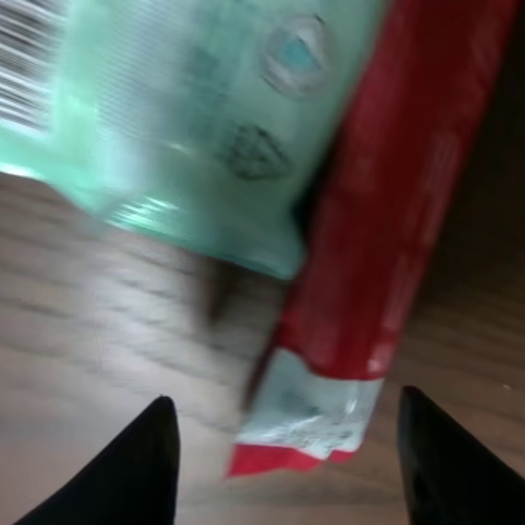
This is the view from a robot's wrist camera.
Relative to the jaws, the side-to-side position of the red stick packet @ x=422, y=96 is 3 cm right.
In the gripper's forward direction, the gap from the tips to the red stick packet measures 2 cm.
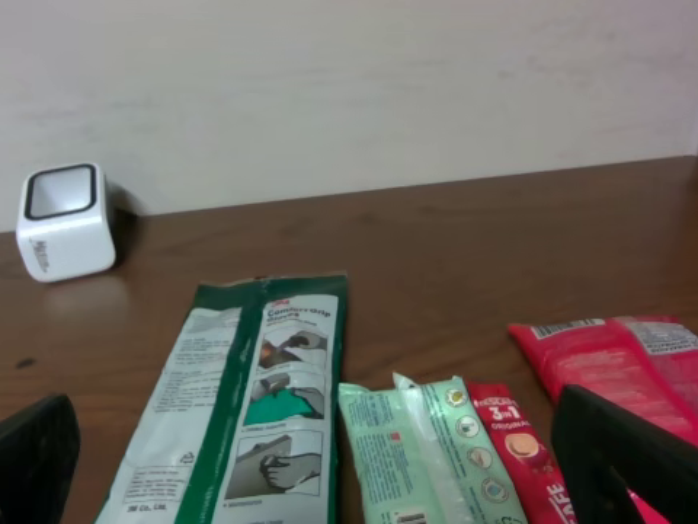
Relative to the jaws, the side-to-side position of the pale green packet is 7 cm right.
In the gripper's forward direction, the gap from the tips to the pale green packet measures 10 cm.
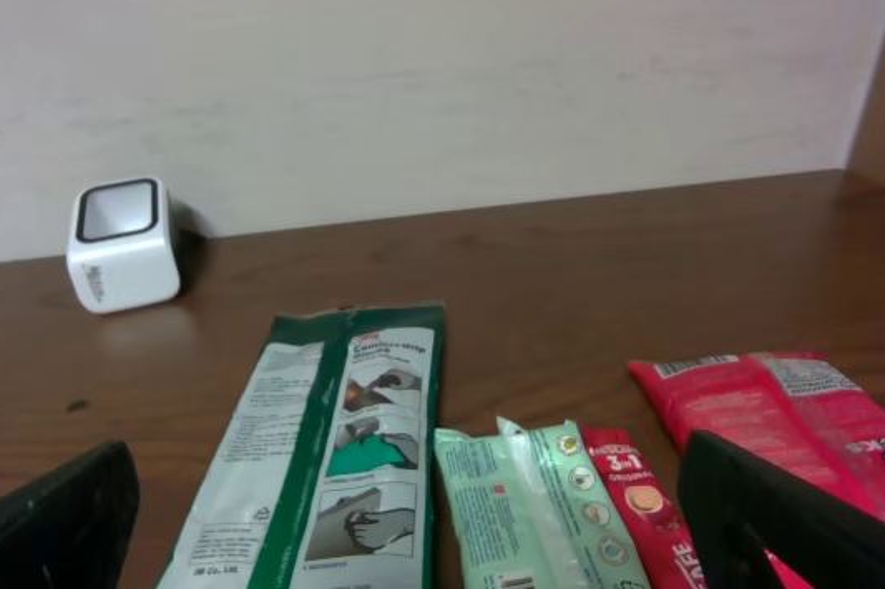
Relative to the jaws, the side-to-side position of the package @ x=312, y=511 is 4 cm left.
In the gripper's forward direction, the gap from the tips to the pale green packet measures 10 cm.
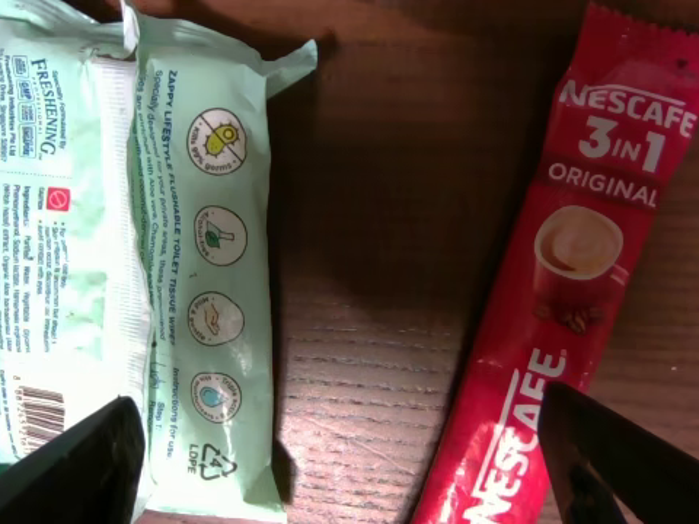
Relative to the jaws, the side-to-side position of the package @ x=635, y=88 is 7 cm right.
In the gripper's forward direction, the gap from the tips to the pale green packet @ x=206, y=79 measures 3 cm.
